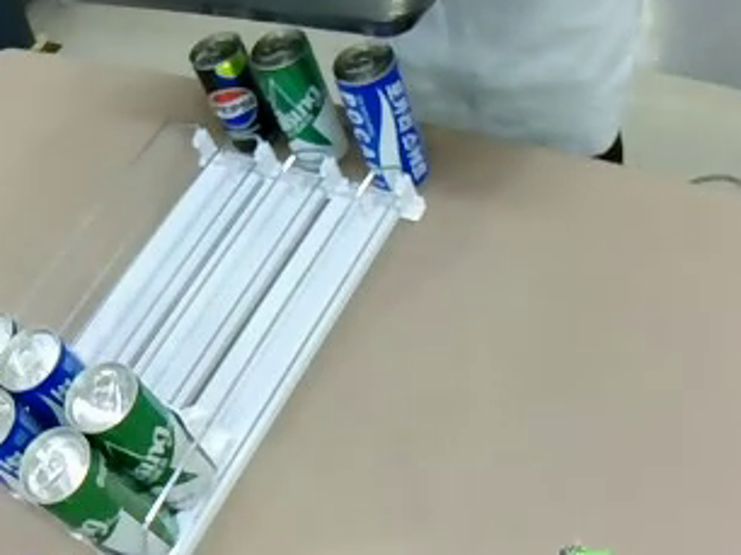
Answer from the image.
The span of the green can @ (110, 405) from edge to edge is 2.0 inches.
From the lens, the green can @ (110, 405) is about 21.1 inches away.
